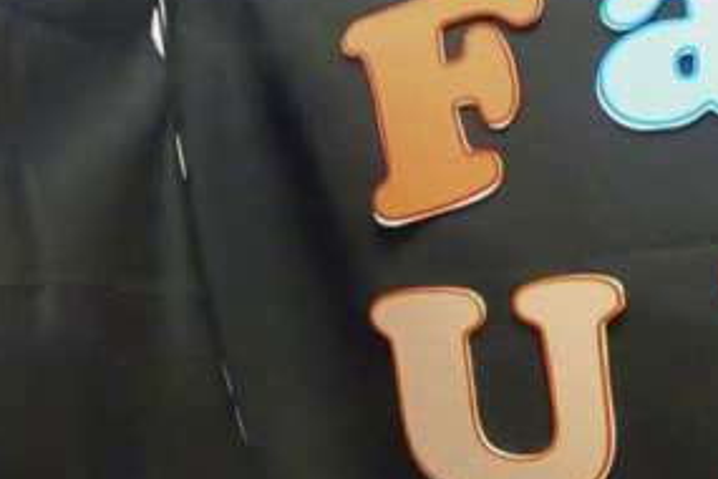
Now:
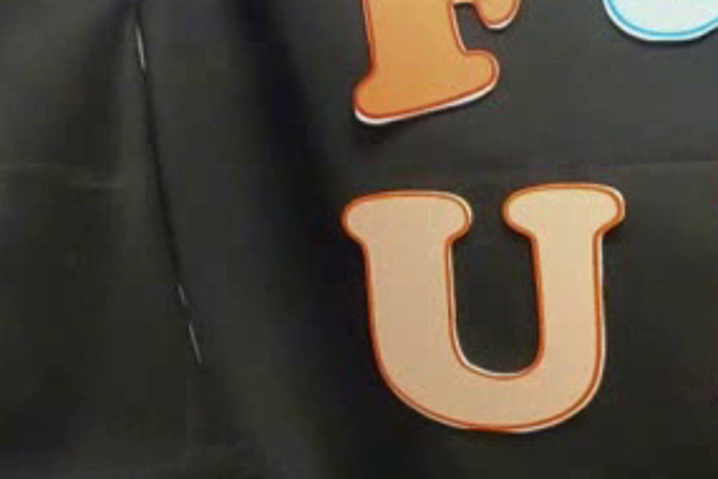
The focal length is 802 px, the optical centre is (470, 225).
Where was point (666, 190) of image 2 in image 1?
[665, 276]
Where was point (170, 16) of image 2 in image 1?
[206, 127]
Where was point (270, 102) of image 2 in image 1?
[301, 206]
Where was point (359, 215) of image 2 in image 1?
[383, 312]
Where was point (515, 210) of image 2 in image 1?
[523, 303]
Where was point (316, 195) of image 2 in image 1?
[346, 293]
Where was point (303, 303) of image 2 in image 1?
[341, 393]
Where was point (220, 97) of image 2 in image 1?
[256, 200]
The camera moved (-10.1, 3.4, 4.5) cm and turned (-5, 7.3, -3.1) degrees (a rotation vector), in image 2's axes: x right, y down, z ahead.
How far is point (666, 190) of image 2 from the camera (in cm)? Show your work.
In image 1: (665, 276)
Lens distortion: too large to triangulate
Depth by eye ≈ 78.6 cm
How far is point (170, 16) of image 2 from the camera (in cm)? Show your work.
In image 1: (206, 127)
Lens distortion: too large to triangulate
Depth by eye ≈ 93.6 cm
